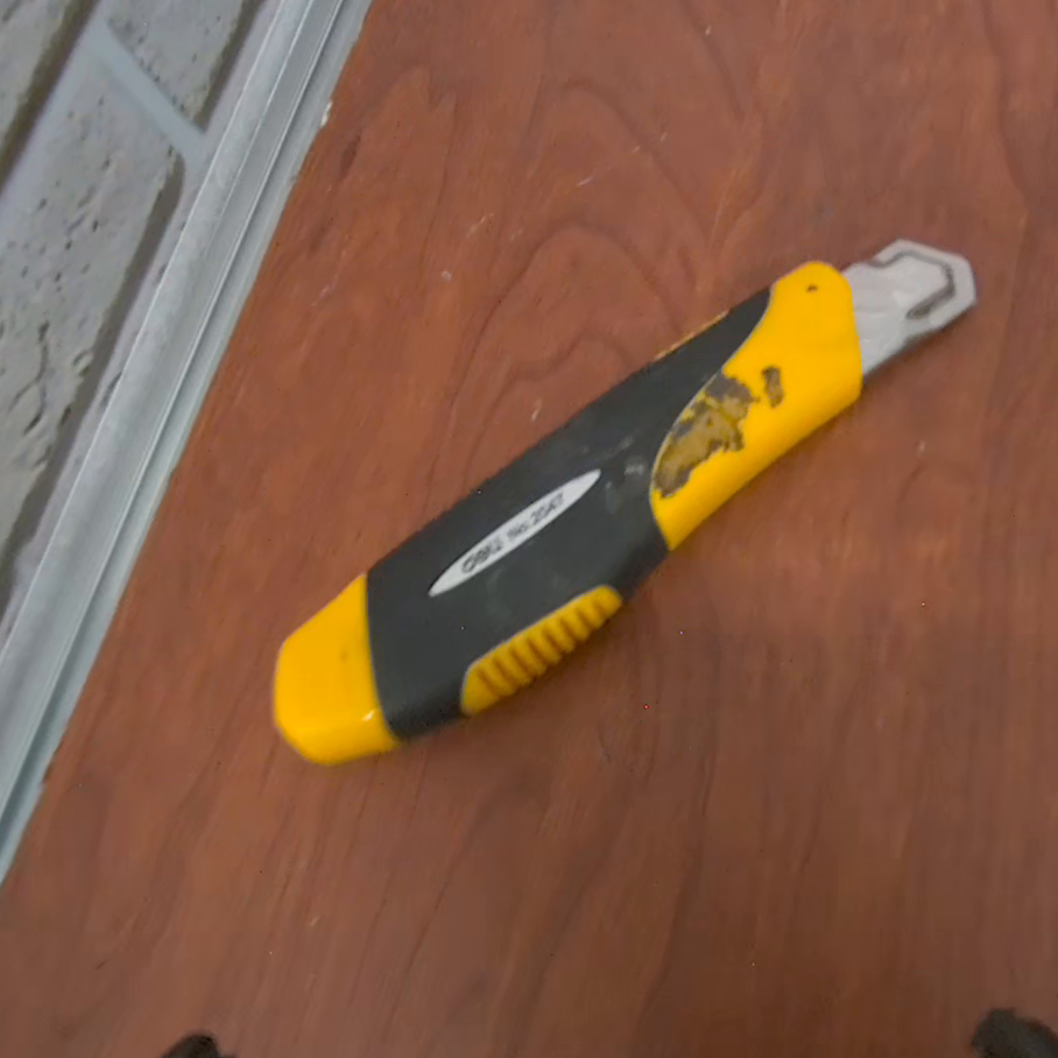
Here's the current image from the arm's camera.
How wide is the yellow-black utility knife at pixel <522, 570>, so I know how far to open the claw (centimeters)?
3.2 centimeters
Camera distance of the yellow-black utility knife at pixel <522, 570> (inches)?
5.8 inches
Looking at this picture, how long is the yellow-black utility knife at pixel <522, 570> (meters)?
0.160 meters
